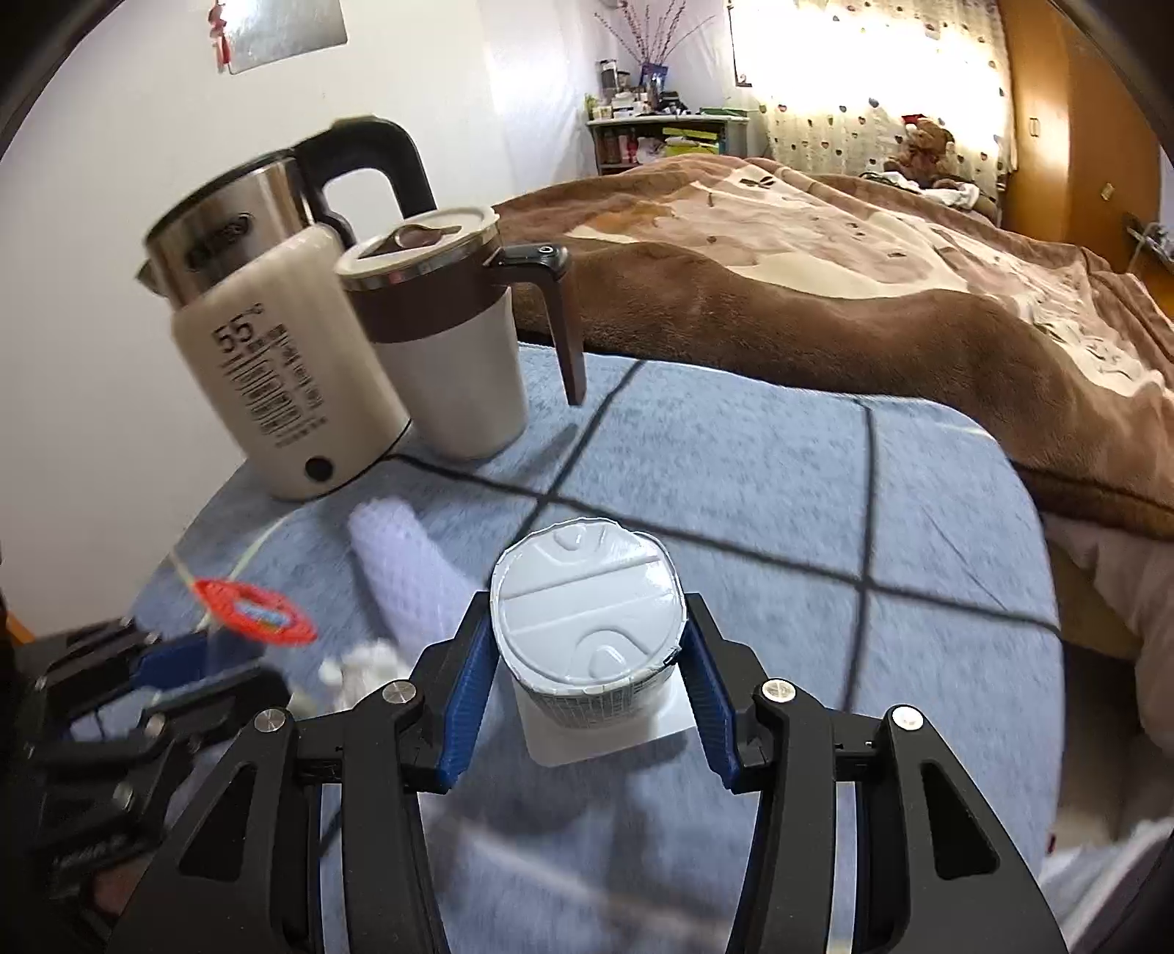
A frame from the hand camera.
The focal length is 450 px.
Of the pale foil lid located at (585,601) and the brown blanket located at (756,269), the one nearer the lens is the pale foil lid.
For the pale foil lid located at (585,601), the width is 45 millimetres.
